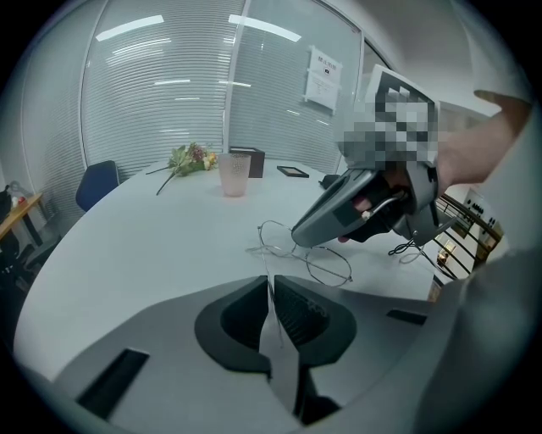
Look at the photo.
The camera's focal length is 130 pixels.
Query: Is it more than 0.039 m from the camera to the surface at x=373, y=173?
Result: Yes
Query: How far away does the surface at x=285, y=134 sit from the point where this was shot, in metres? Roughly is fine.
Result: 0.85
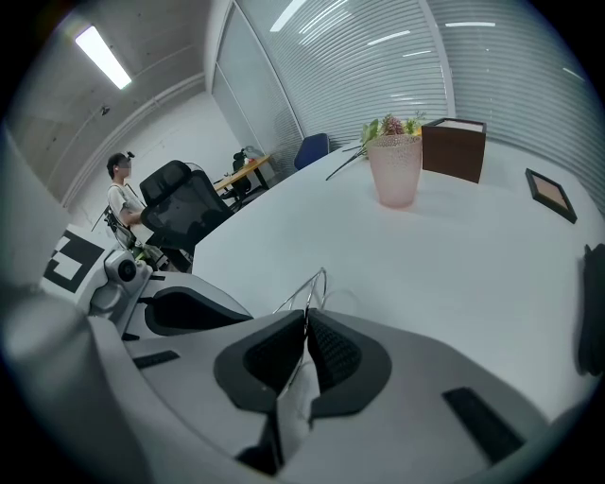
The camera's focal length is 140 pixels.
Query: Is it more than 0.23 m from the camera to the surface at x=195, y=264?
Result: Yes
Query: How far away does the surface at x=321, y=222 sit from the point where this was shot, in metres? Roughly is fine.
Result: 0.25
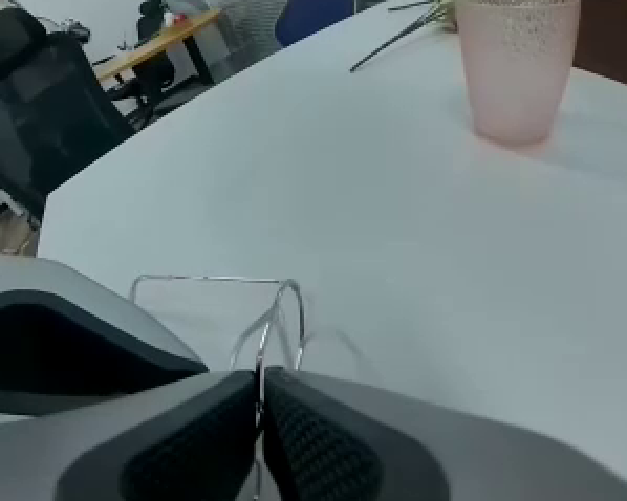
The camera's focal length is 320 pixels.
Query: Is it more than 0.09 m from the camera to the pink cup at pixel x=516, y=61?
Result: Yes
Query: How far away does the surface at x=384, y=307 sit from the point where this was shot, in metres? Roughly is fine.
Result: 0.16
